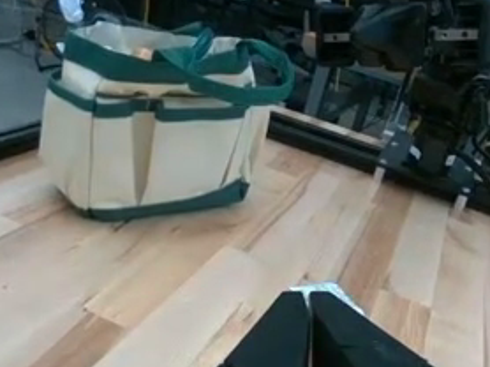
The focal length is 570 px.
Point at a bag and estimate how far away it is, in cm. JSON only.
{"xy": [157, 103], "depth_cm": 44.2}
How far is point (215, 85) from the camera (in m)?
0.454
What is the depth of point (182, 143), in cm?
47.5
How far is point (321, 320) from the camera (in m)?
0.090
